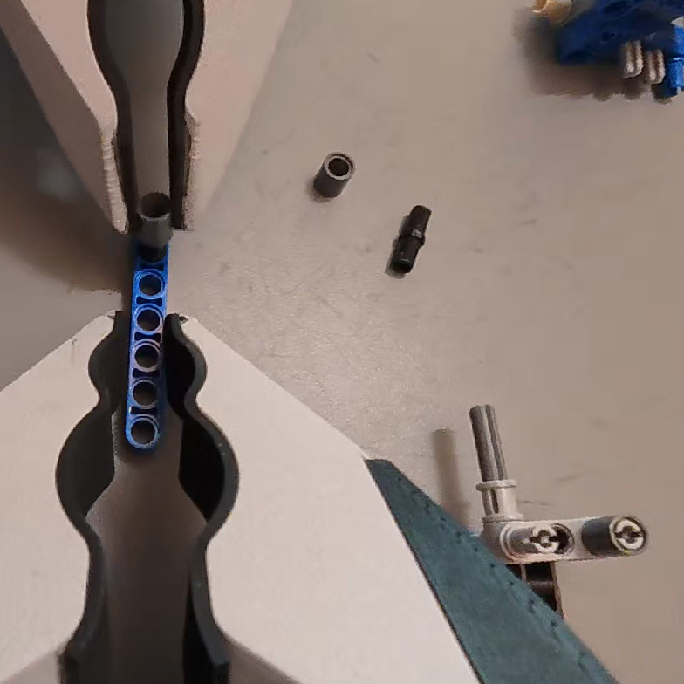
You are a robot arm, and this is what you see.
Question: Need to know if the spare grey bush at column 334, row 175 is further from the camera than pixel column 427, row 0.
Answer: no

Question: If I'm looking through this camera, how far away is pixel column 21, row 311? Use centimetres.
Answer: Pixel column 21, row 311 sits about 14.2 cm away.

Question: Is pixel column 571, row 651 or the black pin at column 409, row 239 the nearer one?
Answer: pixel column 571, row 651

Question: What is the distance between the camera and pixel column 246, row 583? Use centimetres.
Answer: It's about 7.5 cm away.

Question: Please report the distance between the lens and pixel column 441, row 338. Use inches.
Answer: 6.8 in, roughly.

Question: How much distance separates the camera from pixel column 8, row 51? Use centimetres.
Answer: The depth is 16.1 cm.

